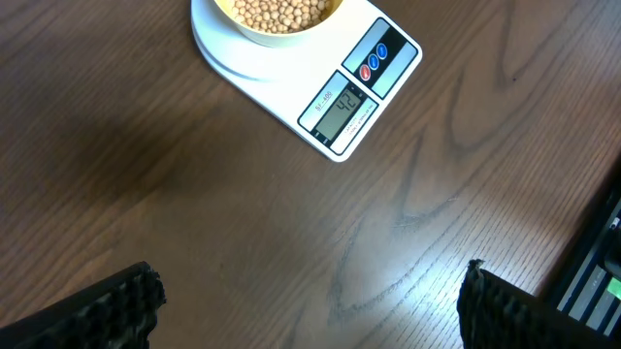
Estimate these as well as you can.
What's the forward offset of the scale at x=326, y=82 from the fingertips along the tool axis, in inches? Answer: 9.7 inches
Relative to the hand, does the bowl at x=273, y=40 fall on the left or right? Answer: left
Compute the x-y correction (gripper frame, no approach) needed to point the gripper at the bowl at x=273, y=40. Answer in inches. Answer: left by 1.3 inches, up by 2.3 inches
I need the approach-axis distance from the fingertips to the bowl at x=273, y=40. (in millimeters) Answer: 214 millimeters
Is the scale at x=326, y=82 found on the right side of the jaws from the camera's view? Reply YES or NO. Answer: YES
